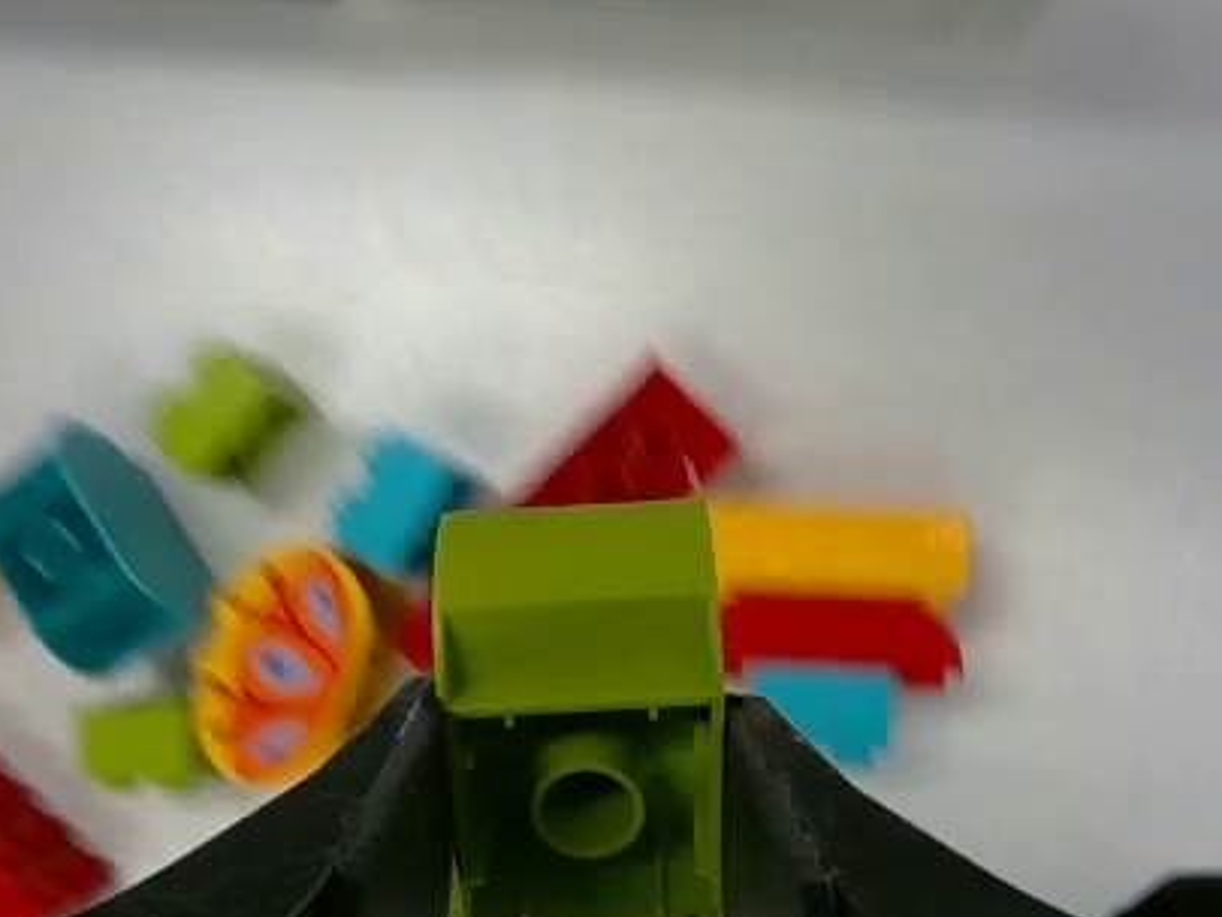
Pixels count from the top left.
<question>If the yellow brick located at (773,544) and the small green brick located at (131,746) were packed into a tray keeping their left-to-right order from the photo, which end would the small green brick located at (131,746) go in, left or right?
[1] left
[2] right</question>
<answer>[1]</answer>
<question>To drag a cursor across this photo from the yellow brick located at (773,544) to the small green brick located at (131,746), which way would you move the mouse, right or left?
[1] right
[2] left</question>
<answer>[2]</answer>
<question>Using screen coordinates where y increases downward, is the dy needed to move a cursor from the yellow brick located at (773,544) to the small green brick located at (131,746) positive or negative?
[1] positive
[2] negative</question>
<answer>[1]</answer>
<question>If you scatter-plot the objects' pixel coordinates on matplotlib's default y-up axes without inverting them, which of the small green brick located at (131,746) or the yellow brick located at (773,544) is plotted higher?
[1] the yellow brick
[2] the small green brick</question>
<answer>[2]</answer>
